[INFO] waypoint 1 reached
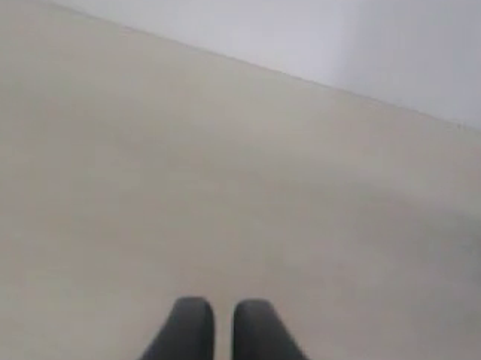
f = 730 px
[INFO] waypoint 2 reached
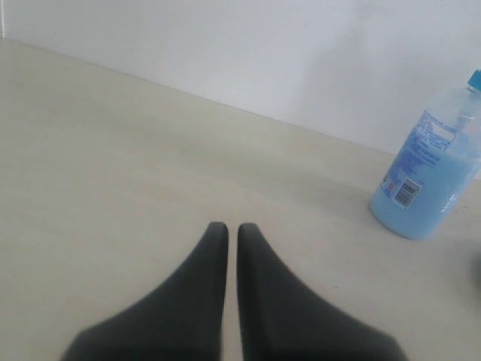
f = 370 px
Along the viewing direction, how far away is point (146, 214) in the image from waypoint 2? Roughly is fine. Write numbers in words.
Forty centimetres.
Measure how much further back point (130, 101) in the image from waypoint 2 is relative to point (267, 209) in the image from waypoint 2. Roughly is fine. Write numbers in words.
Fifteen centimetres.
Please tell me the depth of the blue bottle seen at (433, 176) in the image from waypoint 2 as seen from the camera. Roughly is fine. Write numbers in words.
Forty-four centimetres.
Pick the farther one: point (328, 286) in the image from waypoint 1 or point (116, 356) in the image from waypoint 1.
Point (328, 286) in the image from waypoint 1.
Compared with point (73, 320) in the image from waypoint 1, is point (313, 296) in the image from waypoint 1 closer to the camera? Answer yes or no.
No.
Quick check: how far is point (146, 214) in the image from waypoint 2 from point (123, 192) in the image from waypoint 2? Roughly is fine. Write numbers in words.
Four centimetres.
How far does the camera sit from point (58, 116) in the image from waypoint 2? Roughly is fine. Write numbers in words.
Fifty-one centimetres.
